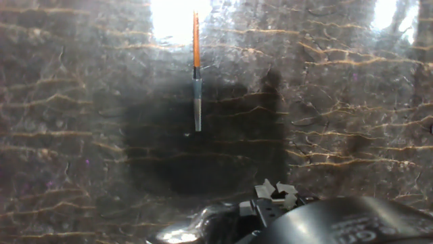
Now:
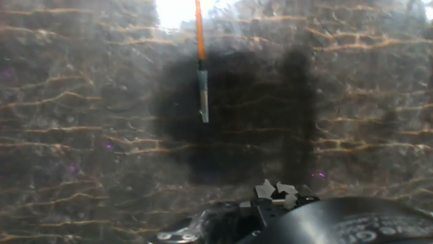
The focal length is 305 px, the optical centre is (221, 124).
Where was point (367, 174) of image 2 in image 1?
[355, 189]
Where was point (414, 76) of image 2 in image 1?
[399, 93]
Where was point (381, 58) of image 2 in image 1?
[368, 75]
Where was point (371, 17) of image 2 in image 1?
[359, 35]
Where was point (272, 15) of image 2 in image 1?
[266, 28]
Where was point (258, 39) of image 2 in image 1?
[252, 51]
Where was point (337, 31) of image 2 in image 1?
[328, 47]
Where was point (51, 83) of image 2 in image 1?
[41, 84]
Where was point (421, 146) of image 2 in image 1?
[406, 162]
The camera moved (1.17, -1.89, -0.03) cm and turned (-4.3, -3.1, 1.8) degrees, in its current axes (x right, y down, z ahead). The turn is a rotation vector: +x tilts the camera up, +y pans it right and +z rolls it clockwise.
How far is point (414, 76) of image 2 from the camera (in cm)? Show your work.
In image 1: (399, 93)
Lens distortion: small
Corrected for the turn = (399, 93) rotated by (4.3, 3.1, -1.8) degrees = (423, 62)
Disparity in y = 62 - 76 = -14 px
Pixels from centre = 62 - 124 = -62 px
Depth = (focal length * move down - pixels from centre * move ahead) / disparity = (305 * (-1.89) - (-62) * (-0.03)) / (-14) = (-576.45 - 1.86) / (-14) = -578.31 / (-14) = 41.3 cm
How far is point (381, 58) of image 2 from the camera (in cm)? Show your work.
In image 1: (368, 75)
Lens distortion: small
Corrected for the turn = (368, 75) rotated by (4.3, 3.1, -1.8) degrees = (389, 44)
Disparity in y = 44 - 58 = -14 px
Pixels from centre = 44 - 124 = -80 px
Depth = (focal length * move down - pixels from centre * move ahead) / disparity = (305 * (-1.89) - (-80) * (-0.03)) / (-14) = (-576.45 - 2.4) / (-14) = -578.85 / (-14) = 41.3 cm
